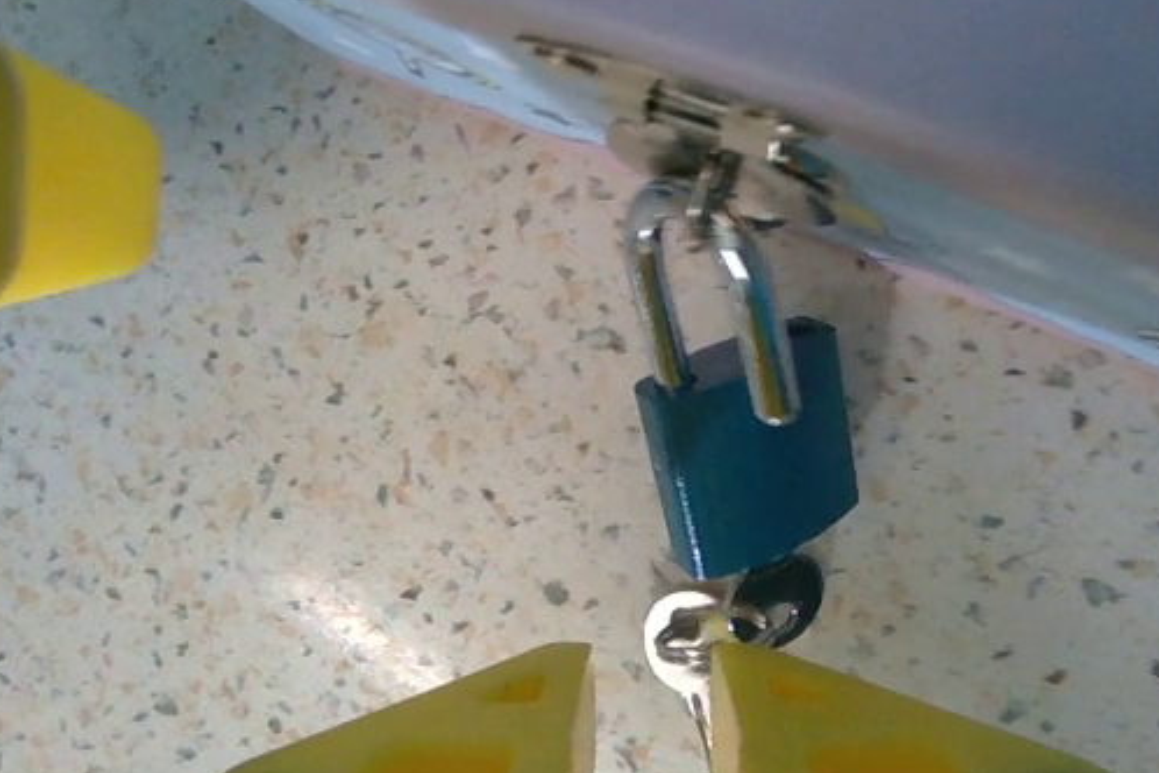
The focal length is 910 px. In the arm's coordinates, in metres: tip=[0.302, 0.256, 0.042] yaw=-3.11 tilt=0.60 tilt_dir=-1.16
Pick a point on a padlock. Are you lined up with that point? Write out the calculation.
Padlock: pixel (748, 462)
Where the gripper would land if lowered vertically: (708, 626)
Error right in the image ~ 0.008 m
Error up in the image ~ 0.023 m
Image right, in the arm's axes = (cos(yaw), sin(yaw)) = (cos(-3.11), sin(-3.11)) = (-1.000, -0.032)
Image up, in the arm's axes = (-sin(yaw), cos(yaw)) = (0.032, -1.000)
Move = error right * image right + error up * image up = 0.008 * (-1.000, -0.032) + 0.023 * (0.032, -1.000) = (-0.007, -0.023) m
New position = tip + move = (0.302, 0.256) + (-0.007, -0.023) = (0.295, 0.233) m
Length of the move = sqrt((-0.007)**2 + (-0.023)**2) = 0.024 m
Lined up (within 0.02 m)? 0.024 >= 0.02, so no
